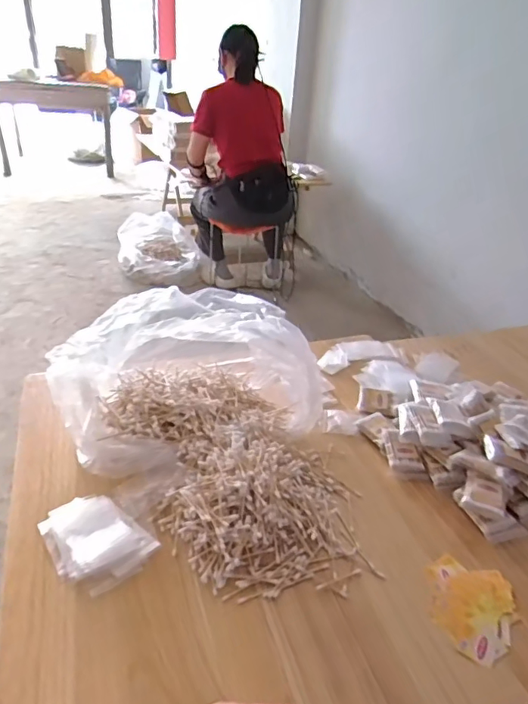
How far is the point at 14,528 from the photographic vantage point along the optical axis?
68.5cm

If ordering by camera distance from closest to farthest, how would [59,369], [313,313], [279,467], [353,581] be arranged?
[353,581], [279,467], [59,369], [313,313]

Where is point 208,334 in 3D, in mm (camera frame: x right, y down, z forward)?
(-93, -29, 843)

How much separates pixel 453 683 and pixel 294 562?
217 millimetres

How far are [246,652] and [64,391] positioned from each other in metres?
0.48

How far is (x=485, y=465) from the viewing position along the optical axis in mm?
741

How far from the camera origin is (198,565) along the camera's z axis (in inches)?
25.45

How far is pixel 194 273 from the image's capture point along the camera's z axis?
2.57 m

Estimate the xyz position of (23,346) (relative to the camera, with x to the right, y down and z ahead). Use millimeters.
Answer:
(-949, -22, 1985)

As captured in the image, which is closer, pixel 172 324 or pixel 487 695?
pixel 487 695

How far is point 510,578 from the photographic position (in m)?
0.65

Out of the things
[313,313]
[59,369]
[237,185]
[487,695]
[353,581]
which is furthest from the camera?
[313,313]

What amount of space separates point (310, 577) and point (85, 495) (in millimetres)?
346

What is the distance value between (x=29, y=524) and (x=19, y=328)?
1631 mm

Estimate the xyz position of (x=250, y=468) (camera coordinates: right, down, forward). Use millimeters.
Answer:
(-20, 166, 717)

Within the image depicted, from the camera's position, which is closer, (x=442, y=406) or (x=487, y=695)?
(x=487, y=695)

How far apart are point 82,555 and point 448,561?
478 millimetres

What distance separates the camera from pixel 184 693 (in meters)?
0.52

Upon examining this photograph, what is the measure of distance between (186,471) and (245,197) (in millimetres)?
1582

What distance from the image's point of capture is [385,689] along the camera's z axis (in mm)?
537

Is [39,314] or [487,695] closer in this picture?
[487,695]

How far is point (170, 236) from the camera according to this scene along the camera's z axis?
2799 millimetres

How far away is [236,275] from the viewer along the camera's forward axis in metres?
2.60
